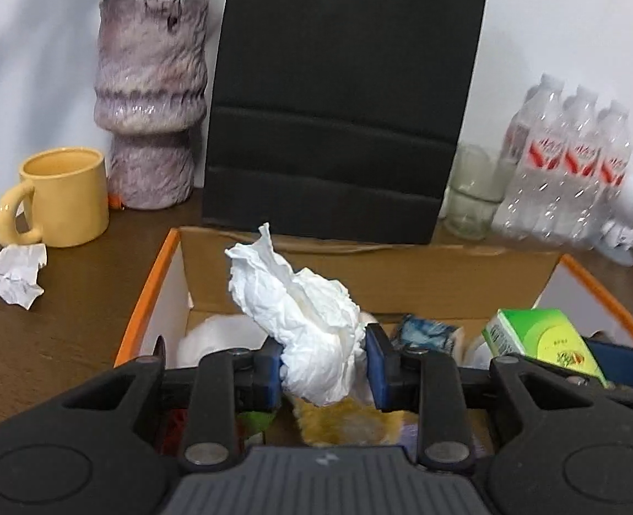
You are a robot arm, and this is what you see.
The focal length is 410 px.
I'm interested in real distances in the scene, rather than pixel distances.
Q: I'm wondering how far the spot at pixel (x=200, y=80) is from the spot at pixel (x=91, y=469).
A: 44.0 cm
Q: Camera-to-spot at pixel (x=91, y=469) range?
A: 5.2 cm
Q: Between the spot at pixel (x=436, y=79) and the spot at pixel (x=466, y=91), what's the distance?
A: 3.4 cm
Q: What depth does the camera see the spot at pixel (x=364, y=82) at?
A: 38.0 cm
